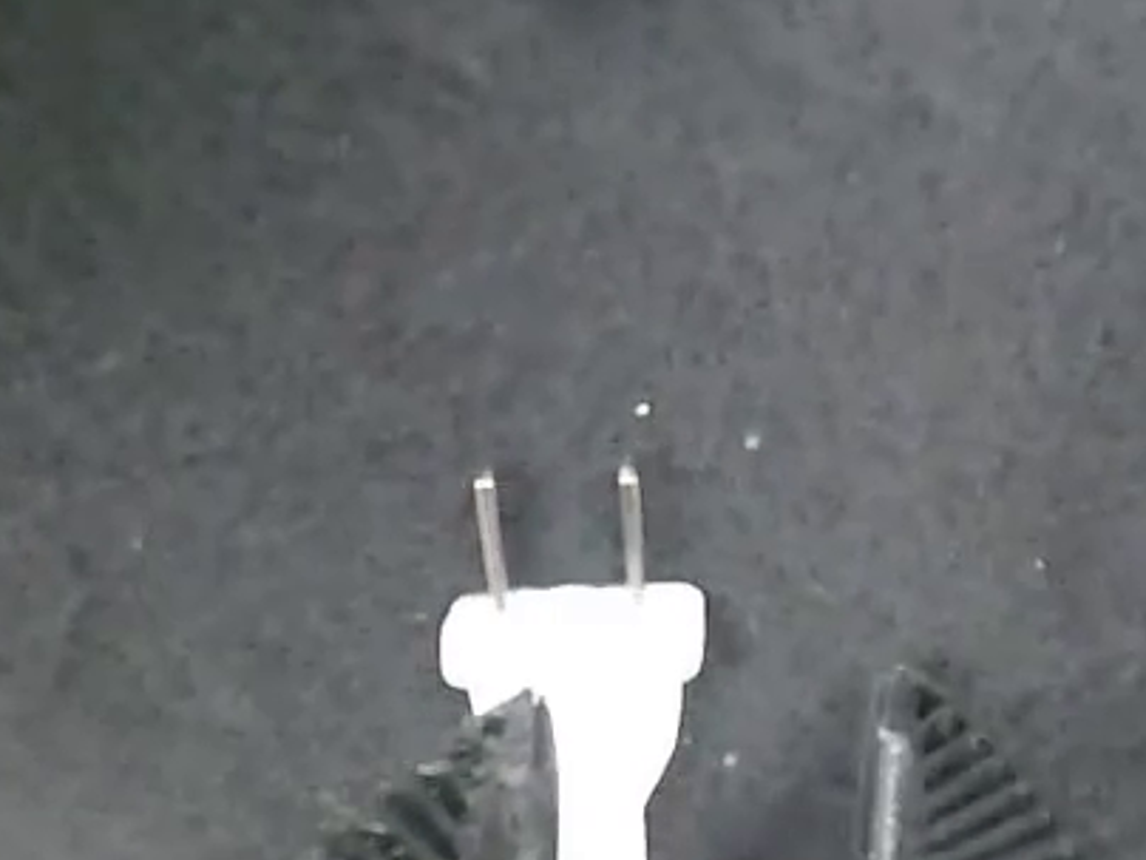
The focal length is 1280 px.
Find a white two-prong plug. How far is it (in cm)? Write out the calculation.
Position in the image: (608, 651)
Opposite edges: (443, 673), (679, 722)
Size in pixels = √((679 - 443)² + (722 - 673)²) = 241 px
Real size ≈ 2.3 cm
Distance = focal length × real size / size in pixels = 1280 × 2.3 / 241 = 12.2 cm
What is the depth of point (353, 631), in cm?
12.0
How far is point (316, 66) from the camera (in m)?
0.101
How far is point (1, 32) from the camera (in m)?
0.099
